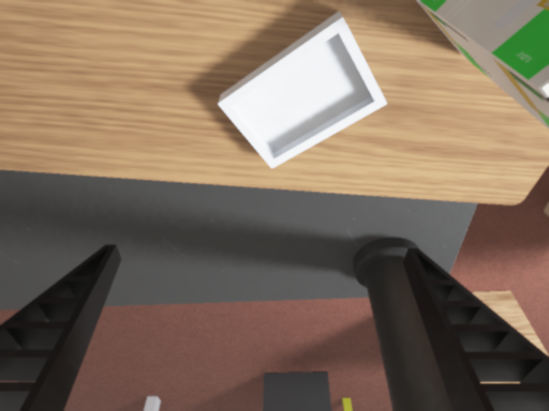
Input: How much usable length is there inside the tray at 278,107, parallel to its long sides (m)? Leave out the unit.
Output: 0.107
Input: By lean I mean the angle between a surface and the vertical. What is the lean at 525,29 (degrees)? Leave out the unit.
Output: 0
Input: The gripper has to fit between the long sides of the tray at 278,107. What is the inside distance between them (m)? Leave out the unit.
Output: 0.068
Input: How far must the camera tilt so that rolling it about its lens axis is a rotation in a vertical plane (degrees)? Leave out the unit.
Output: 49
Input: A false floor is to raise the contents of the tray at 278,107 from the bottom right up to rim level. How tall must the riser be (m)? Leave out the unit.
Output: 0.012
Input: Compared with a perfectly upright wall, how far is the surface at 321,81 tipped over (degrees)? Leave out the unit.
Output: 90
